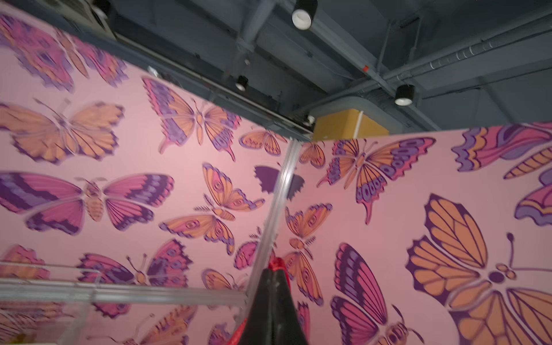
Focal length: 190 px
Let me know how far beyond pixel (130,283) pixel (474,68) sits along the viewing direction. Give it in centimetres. 109.1 cm.
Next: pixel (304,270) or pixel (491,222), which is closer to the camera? Pixel (491,222).
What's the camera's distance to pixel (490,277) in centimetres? 23.9 cm.
